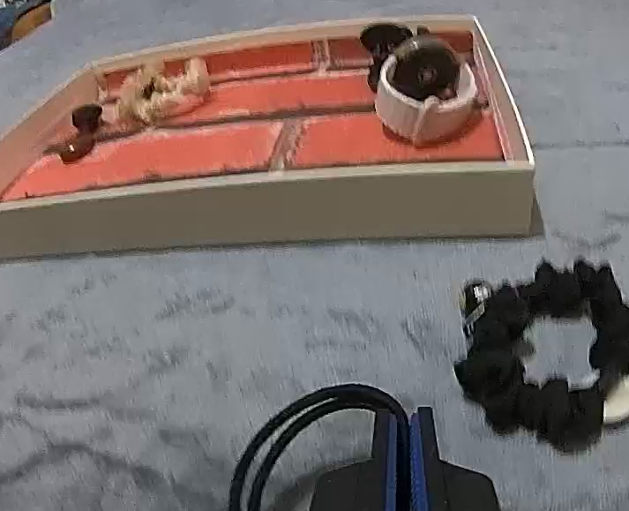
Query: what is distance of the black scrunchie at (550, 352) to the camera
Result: 0.170 metres
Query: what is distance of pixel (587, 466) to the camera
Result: 0.135 metres
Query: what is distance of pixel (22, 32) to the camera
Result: 1.713 metres
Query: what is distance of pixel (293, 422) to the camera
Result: 0.158 metres
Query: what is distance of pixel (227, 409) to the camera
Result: 0.171 metres
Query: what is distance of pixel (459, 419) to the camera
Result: 0.157 metres
